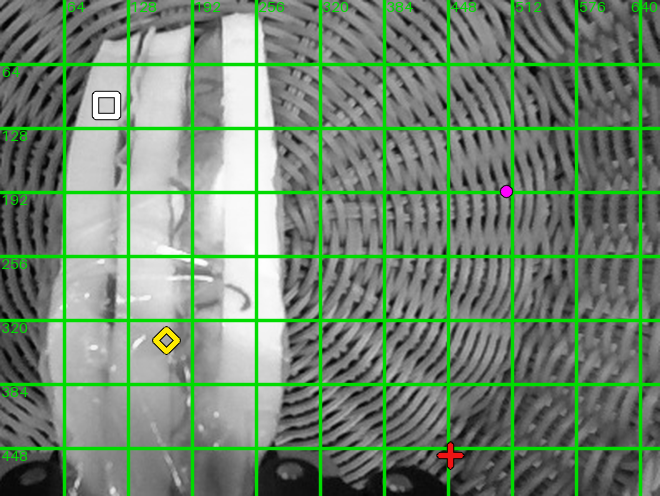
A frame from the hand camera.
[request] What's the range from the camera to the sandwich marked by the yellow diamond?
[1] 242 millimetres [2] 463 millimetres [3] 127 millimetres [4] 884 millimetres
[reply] 3
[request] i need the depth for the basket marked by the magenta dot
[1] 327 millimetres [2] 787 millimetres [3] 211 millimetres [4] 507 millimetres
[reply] 3
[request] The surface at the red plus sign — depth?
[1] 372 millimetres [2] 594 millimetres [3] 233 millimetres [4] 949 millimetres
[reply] 3
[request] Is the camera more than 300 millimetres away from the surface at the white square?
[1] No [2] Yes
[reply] 1
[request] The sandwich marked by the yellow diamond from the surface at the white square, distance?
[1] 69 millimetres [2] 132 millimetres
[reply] 1
